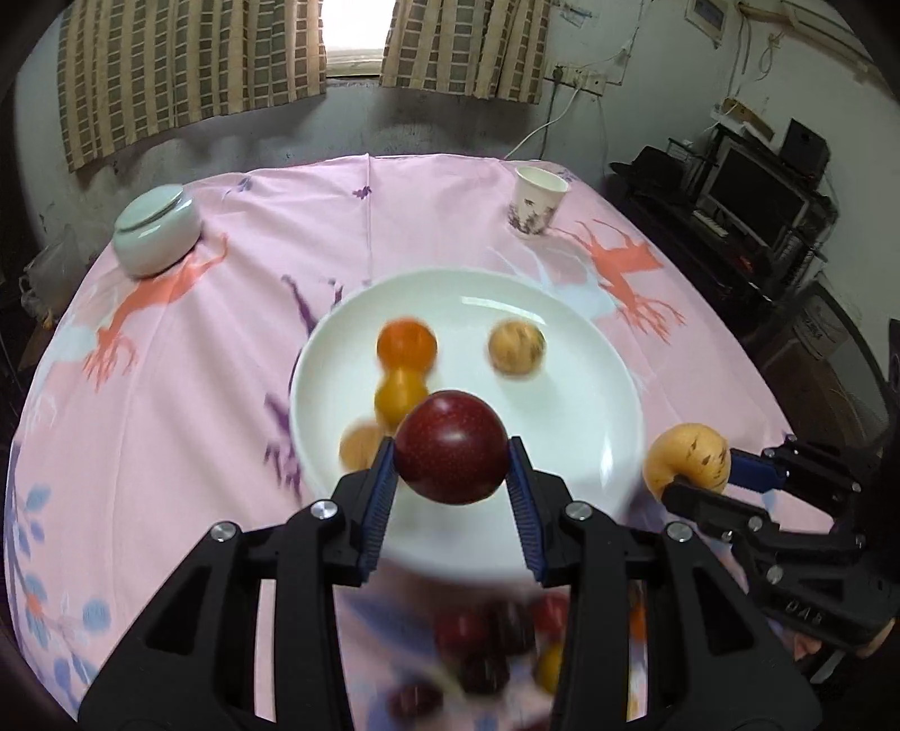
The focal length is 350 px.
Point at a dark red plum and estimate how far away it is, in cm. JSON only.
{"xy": [453, 447], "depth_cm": 10.0}
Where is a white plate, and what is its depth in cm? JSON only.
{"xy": [613, 405], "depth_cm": 25.3}
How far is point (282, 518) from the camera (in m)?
0.18
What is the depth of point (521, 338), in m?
0.26
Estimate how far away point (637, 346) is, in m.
0.32
